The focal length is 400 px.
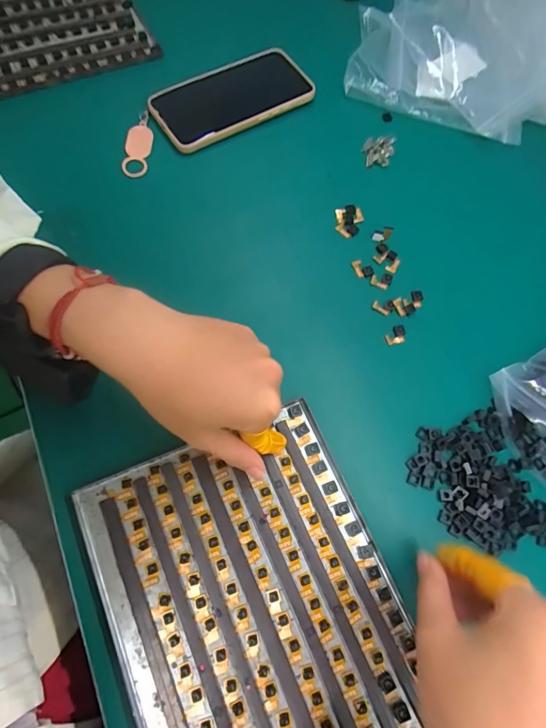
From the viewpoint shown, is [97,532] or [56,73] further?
[56,73]

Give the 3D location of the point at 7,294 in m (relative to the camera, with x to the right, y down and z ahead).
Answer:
(-0.140, -0.036, 0.207)

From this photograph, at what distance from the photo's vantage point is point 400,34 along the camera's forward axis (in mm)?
468

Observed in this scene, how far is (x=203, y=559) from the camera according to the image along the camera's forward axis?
0.870 feet

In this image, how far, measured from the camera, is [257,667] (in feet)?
0.805

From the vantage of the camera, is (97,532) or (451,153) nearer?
(97,532)

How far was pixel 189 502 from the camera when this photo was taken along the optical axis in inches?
10.96

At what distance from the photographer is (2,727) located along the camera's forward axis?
162 millimetres

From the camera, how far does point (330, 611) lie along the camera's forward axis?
262 mm

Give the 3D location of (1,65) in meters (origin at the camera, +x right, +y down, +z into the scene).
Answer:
(-0.271, -0.295, 0.398)

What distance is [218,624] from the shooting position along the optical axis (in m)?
0.252

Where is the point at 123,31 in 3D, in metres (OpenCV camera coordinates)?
(-0.163, -0.357, 0.438)

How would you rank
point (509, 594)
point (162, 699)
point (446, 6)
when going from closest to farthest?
point (509, 594), point (162, 699), point (446, 6)

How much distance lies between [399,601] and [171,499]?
0.561 feet

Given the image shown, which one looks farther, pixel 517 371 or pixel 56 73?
pixel 56 73

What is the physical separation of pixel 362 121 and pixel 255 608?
466mm

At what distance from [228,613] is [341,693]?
86 millimetres

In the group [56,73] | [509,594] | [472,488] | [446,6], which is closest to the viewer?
[509,594]

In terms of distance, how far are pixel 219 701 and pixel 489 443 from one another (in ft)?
0.856

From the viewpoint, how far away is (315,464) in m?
0.296

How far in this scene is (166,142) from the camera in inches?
15.67

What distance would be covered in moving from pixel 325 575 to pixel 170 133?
411mm

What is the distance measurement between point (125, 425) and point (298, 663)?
0.641 feet
